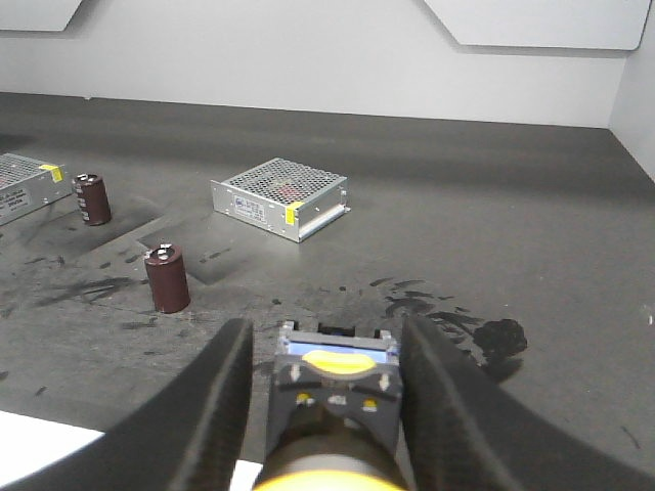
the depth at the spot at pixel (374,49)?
~0.872 m
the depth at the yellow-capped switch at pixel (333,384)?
~0.106 m
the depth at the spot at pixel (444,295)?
~0.450 m
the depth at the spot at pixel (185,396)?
~0.083 m
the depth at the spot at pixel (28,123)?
~0.889 m
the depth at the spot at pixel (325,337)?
~0.120 m
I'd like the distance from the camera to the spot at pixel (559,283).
~0.464 m
